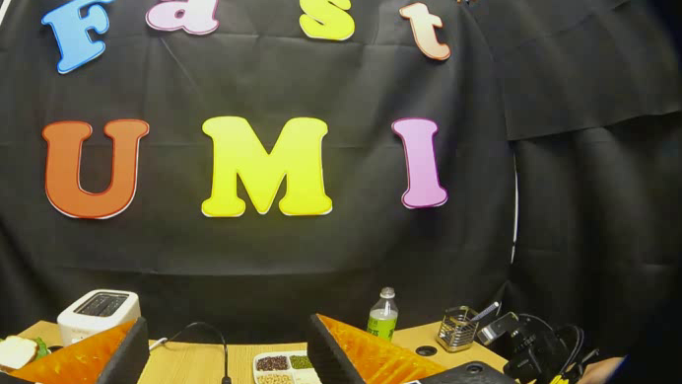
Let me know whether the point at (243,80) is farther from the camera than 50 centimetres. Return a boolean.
true
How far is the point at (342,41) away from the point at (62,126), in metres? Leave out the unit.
0.893
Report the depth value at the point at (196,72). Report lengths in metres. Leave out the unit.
0.757
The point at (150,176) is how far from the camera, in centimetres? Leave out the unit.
70.4
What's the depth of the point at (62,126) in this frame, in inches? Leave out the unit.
23.3
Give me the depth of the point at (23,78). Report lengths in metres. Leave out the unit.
0.511
